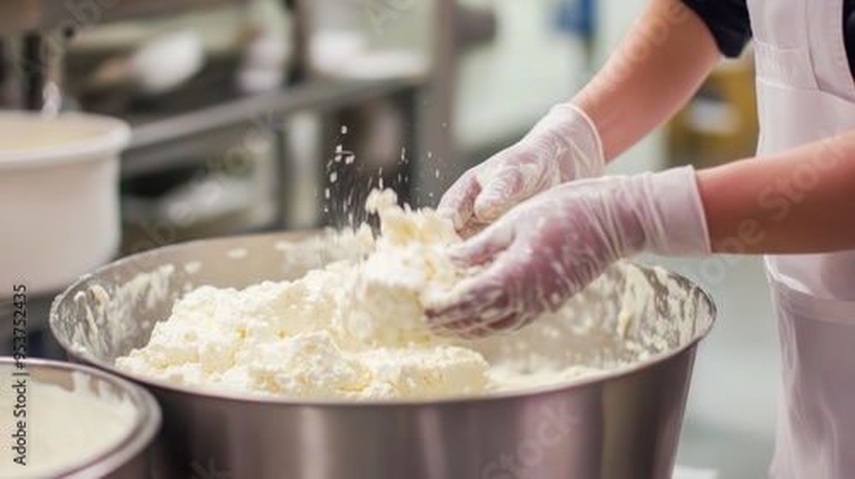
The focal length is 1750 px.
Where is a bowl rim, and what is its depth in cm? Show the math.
Pixel: (366, 404)
Edges: (53, 332), (695, 348)
Apparent span = √((695 - 53)² + (348 - 332)²) = 642 px
Actual span ≈ 44.6 cm
Distance from the camera = focal length · actual span / apparent span = 1750 · 44.6 / 642 = 121.6 cm
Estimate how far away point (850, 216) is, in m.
1.320
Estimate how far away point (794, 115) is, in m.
1.514
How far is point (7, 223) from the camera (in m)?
1.715
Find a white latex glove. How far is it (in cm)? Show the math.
Pixel: (568, 248)
Edges: (428, 313), (695, 187)
Apparent span = √((695 - 428)² + (313 - 187)²) = 295 px
Actual span ≈ 21.8 cm
Distance from the camera = focal length · actual span / apparent span = 1750 · 21.8 / 295 = 129.3 cm
